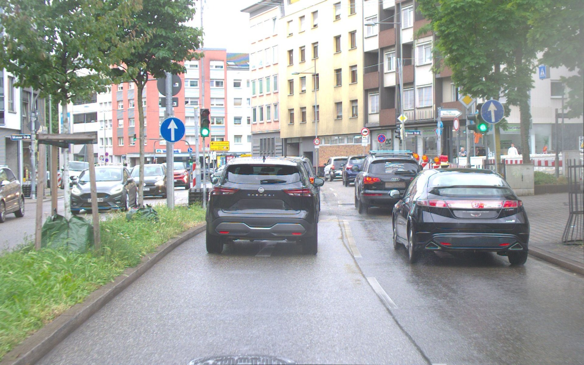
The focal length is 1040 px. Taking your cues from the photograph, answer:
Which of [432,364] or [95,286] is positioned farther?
[95,286]

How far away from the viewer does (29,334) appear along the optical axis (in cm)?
809

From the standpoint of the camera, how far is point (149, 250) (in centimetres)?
1528

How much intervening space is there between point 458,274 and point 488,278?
0.45 meters

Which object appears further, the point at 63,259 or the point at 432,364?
the point at 63,259

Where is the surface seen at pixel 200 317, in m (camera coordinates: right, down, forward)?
(-0.88, 1.35, 10.22)

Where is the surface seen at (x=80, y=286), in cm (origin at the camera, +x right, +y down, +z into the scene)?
(-210, 107, 1042)

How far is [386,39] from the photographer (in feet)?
260

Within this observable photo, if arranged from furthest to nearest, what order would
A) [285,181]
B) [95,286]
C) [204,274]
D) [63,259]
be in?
[285,181] > [204,274] > [63,259] > [95,286]

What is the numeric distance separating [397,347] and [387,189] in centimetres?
2011

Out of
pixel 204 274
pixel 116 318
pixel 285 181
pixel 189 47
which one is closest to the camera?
pixel 116 318

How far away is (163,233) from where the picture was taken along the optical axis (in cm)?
1812

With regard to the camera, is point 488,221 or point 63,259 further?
point 488,221

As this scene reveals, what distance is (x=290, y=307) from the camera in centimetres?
1085

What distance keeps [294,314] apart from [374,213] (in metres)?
19.0

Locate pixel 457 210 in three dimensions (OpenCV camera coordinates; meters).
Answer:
(2.38, 0.45, 14.85)

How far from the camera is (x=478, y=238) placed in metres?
14.7

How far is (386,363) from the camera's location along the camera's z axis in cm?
791

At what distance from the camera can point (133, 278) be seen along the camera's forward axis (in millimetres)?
12369

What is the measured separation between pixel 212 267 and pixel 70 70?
3551 millimetres

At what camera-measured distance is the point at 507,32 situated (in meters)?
26.0

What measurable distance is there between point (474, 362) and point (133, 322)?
3.38m

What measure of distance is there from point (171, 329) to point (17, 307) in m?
1.37
